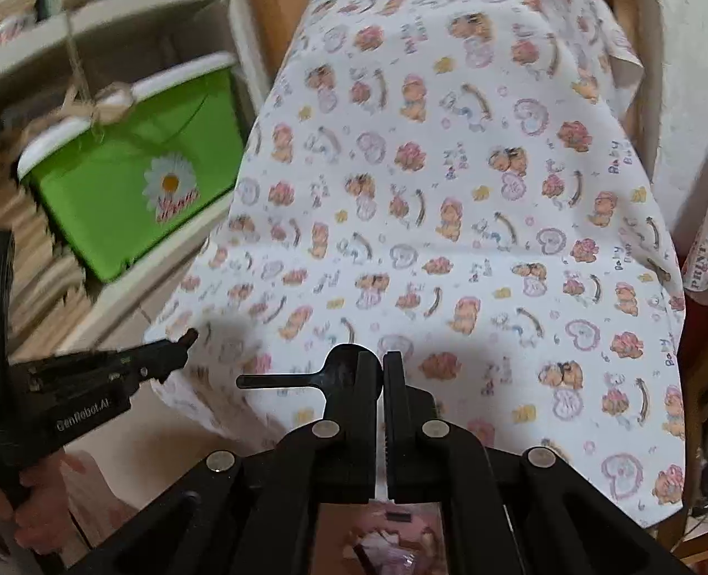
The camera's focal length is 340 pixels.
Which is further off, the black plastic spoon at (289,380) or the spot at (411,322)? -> The spot at (411,322) is the farther one.
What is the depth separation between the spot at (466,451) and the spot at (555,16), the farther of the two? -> I'd say 13.4 centimetres.
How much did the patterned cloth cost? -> The photo doesn't show what the cloth cost, so I can't tell.
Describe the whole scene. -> A black gripper holds a dark utensil in front of a white cloth printed with small pink and brown baby-themed pictures. To the left, shelves hold a green container with a white rim and a flower on it, and a hand holds a black device in the lower corner. Below the gripper, part of a pink container with some items in it can be seen.
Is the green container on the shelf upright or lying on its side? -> Roughly upright
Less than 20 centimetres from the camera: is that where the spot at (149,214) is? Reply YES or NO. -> NO
